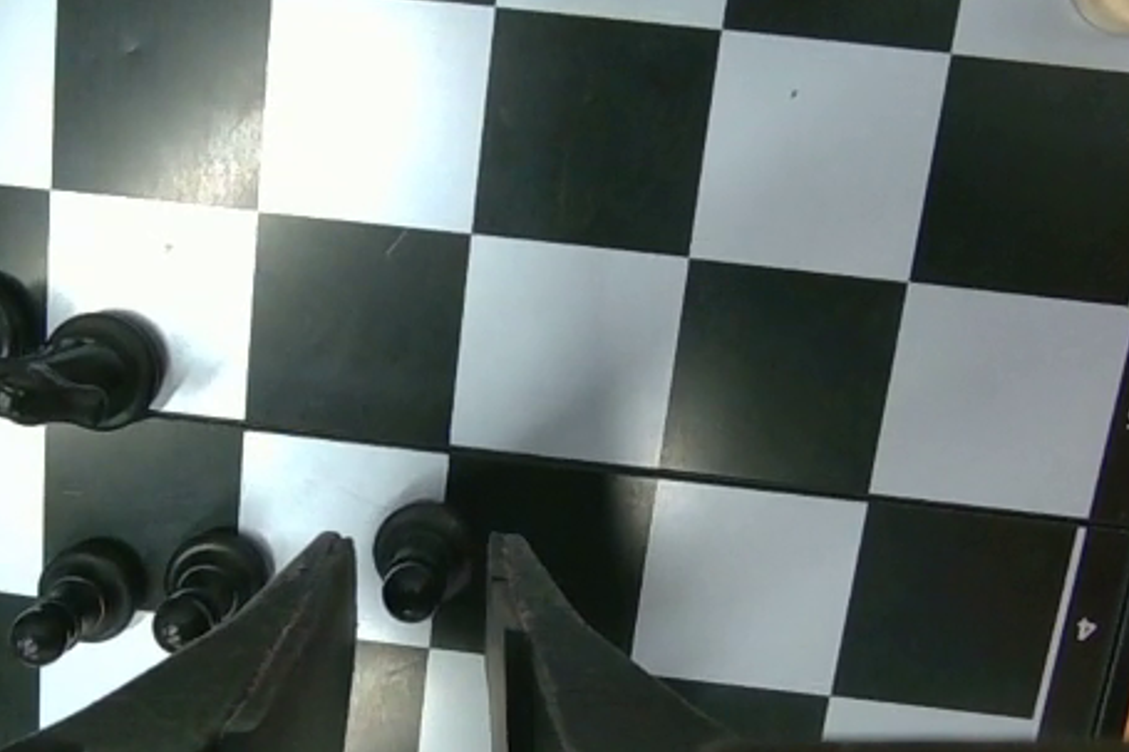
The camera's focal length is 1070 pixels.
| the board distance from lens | 15 centimetres. |
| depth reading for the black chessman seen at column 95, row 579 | 16 centimetres. |
